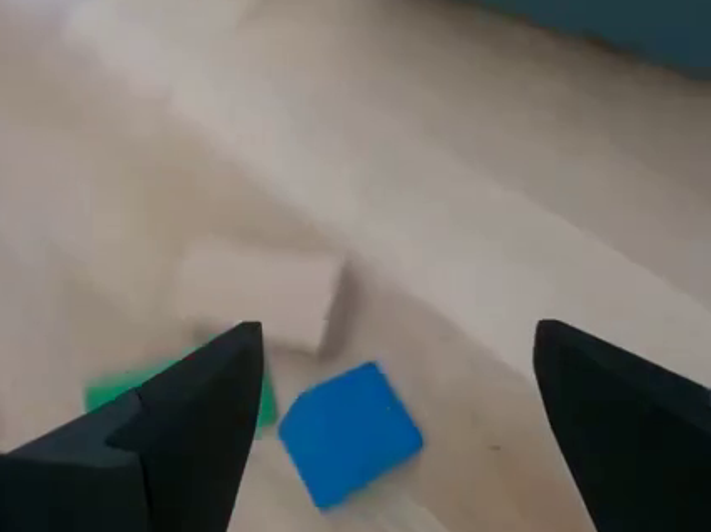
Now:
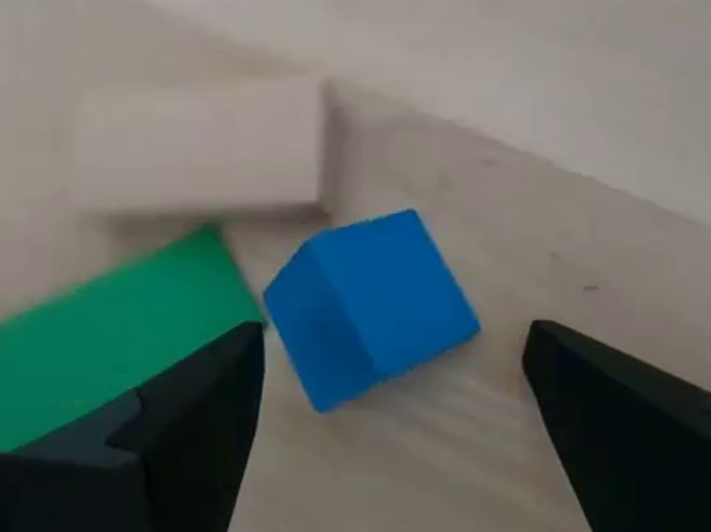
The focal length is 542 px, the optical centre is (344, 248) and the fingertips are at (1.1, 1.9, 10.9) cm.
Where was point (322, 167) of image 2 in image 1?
[329, 321]
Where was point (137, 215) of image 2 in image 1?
[210, 327]
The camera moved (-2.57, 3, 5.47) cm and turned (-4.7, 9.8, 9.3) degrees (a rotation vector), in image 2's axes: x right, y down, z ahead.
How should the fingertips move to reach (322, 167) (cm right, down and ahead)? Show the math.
Match in image 1: (329, 321)
Lens distortion: small
Without the rotation = (329, 321) rotated by (4.7, -9.8, -9.3) degrees = (244, 286)
Disparity in y = 286 - 167 = 119 px
Pixels from centre = 286 - 248 = 38 px
Depth = (focal length * move down - pixels from centre * move ahead) / disparity = (542 * 3 - 38 * 5.47) / 119 = (1626 - 207.86) / 119 = 1418.14 / 119 = 11.9 cm
Right of the camera = (x - centre x) * depth / focal length = (322 - 344) * 11.9 / 542 = -0.5 cm
Down from the camera = (y - centre y) * depth / focal length = (167 - 248) * 11.9 / 542 = -1.8 cm
Offset = (right, down, depth) - fingertips = (-0.5, -1.8, 11.9) - (1.1, 1.9, 10.9) = (-1.6, -3.7, 1.0) cm
Between the fingers? no
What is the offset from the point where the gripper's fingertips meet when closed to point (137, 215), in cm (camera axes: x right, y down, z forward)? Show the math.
Match in image 1: (210, 327)
Lens distortion: small
Without the rotation = (210, 327) rotated by (4.7, -9.8, -9.3) degrees = (121, 315)
Disparity in y = 315 - 215 = 100 px
Pixels from centre = 315 - 248 = 67 px
Depth = (focal length * move down - pixels from centre * move ahead) / disparity = (542 * 3 - 67 * 5.47) / 100 = (1626 - 366.49) / 100 = 1259.51 / 100 = 12.6 cm
Right of the camera = (x - centre x) * depth / focal length = (137 - 344) * 12.6 / 542 = -4.8 cm
Down from the camera = (y - centre y) * depth / focal length = (215 - 248) * 12.6 / 542 = -0.8 cm
Offset = (right, down, depth) - fingertips = (-4.8, -0.8, 12.6) - (1.1, 1.9, 10.9) = (-5.9, -2.7, 1.7) cm
Between the fingers? no
